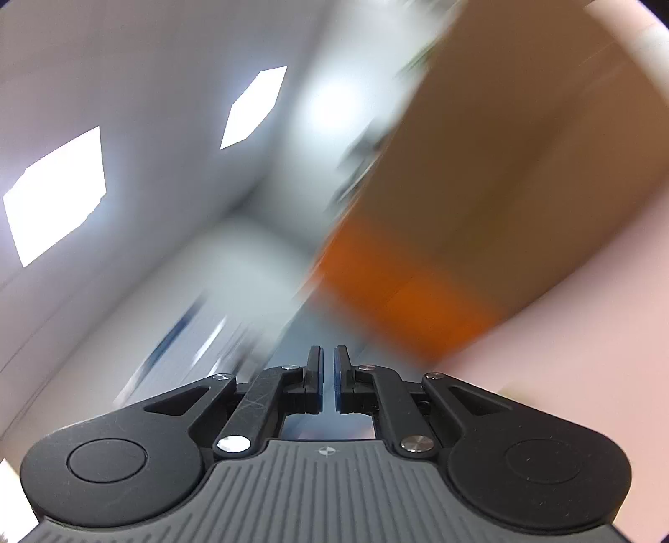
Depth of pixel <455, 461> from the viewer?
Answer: 0.049 m
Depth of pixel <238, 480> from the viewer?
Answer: 0.046 m
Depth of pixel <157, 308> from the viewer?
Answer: 2.784 m
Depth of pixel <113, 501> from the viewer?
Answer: 0.034 m
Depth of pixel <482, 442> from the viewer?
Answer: 0.053 m
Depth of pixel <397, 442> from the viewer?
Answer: 0.057 m
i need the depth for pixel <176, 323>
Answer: 2.780 m
